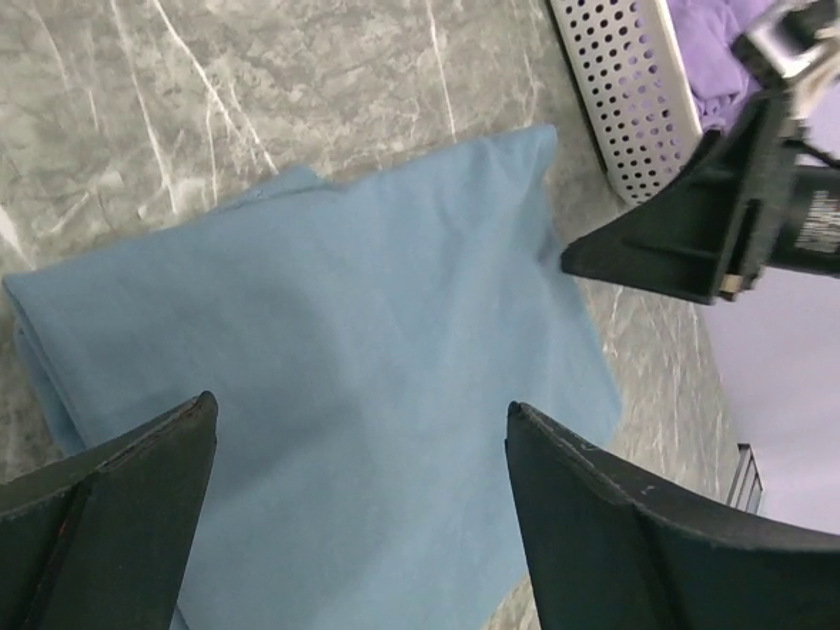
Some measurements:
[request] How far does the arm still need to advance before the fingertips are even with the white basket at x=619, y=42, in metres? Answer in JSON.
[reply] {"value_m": 0.376}
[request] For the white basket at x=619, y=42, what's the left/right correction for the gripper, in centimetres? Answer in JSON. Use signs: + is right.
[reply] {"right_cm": 18.6}
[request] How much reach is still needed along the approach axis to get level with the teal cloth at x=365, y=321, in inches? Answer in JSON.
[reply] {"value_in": 3.5}
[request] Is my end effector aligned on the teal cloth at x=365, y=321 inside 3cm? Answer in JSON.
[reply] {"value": false}
